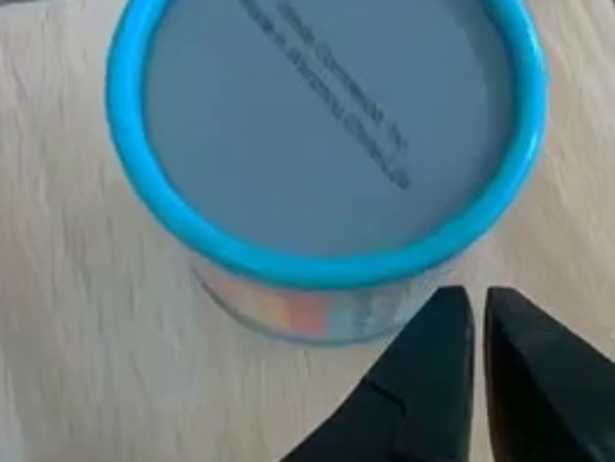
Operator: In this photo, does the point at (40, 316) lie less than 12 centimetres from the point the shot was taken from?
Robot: No
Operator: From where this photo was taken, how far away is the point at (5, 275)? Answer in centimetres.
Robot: I'd estimate 16.0 centimetres.
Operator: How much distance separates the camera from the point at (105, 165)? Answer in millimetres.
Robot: About 166 millimetres.
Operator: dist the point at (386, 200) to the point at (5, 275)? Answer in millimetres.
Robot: About 91 millimetres.
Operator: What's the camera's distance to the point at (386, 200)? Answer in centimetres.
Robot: I'd say 10.4 centimetres.
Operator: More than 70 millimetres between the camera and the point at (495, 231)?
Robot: Yes
